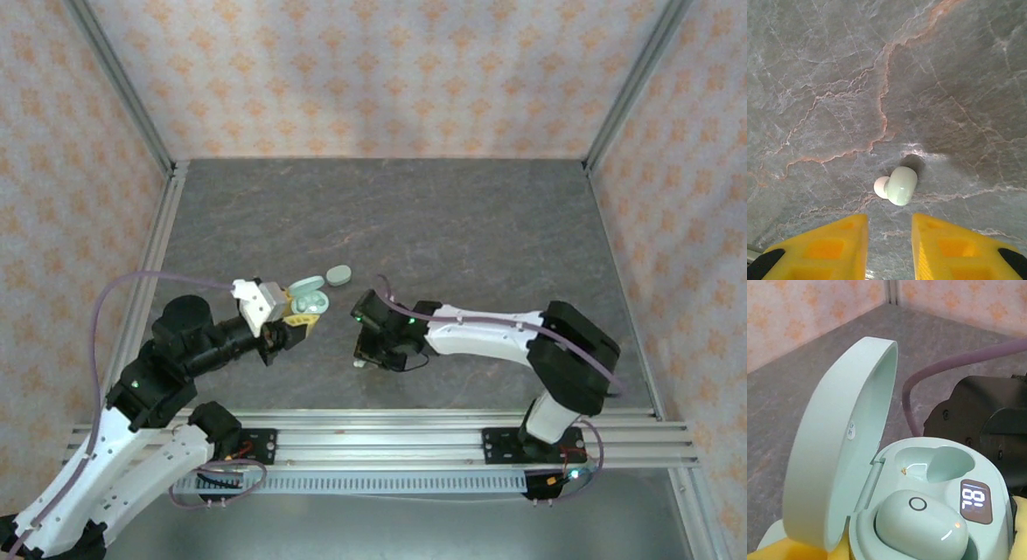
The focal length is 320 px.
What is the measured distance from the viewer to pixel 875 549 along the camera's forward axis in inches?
2.69

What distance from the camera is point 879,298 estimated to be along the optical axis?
3.185 feet

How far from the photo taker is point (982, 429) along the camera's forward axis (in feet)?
0.549

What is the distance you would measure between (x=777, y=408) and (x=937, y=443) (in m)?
0.563

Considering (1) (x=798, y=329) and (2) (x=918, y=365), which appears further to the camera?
(1) (x=798, y=329)

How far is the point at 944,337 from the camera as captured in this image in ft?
2.572

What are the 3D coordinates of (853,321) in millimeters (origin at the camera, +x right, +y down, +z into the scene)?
(-91, -271, 889)

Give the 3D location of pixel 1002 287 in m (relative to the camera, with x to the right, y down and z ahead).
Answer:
(0.286, -0.331, 0.763)

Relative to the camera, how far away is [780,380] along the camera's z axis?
0.694 m

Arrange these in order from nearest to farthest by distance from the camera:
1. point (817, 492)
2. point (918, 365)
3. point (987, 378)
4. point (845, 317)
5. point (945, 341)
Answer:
point (817, 492) < point (987, 378) < point (918, 365) < point (945, 341) < point (845, 317)

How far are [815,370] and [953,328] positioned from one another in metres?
0.365

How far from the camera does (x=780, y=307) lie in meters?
0.738

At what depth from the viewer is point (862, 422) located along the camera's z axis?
9.5cm

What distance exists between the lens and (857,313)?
0.925 m

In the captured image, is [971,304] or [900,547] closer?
[900,547]

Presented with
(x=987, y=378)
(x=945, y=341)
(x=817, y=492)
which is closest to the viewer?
(x=817, y=492)

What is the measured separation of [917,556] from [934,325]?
2.706 ft

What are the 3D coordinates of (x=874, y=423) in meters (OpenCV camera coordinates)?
(-0.004, 0.001, 0.103)

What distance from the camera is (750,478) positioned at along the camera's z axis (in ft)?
1.655

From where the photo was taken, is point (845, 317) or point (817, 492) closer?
point (817, 492)

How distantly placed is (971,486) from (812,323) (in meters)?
0.804

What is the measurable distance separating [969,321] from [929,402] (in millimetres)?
400
